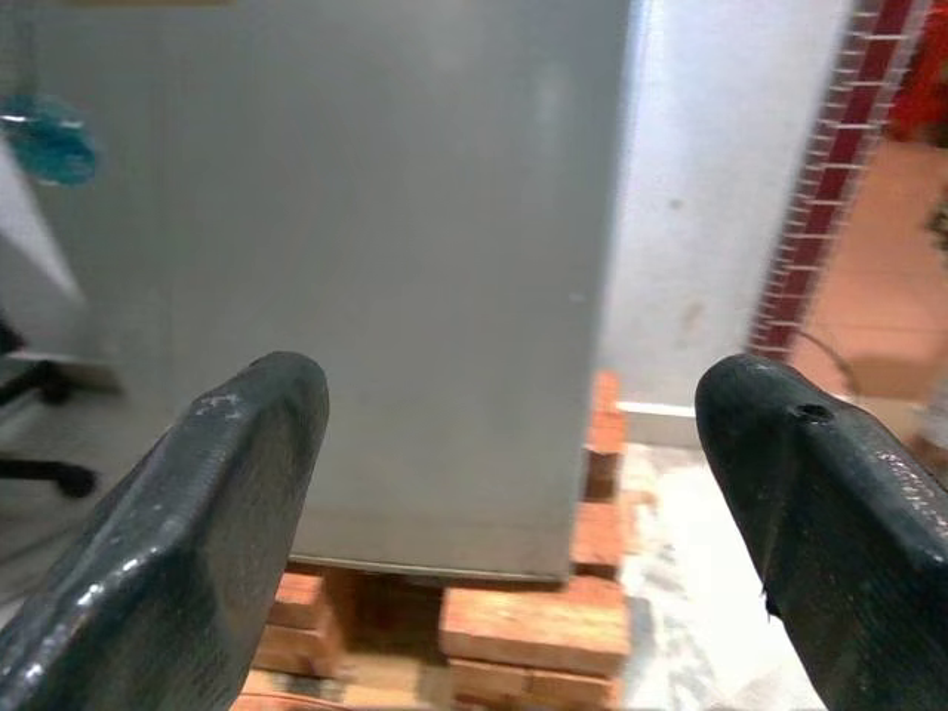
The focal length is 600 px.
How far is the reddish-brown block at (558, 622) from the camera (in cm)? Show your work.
Actual span ≈ 21.6 cm
Edges: (441, 609), (628, 630)
Span in pixels = sqrt((628 - 441)^2 + (630 - 609)^2) = 188 px
Distance from the camera = focal length * actual span / span in pixels = 600 * 21.6 / 188 = 68.9 cm
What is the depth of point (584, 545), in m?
0.753
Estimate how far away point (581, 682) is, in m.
0.733
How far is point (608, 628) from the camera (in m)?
0.686
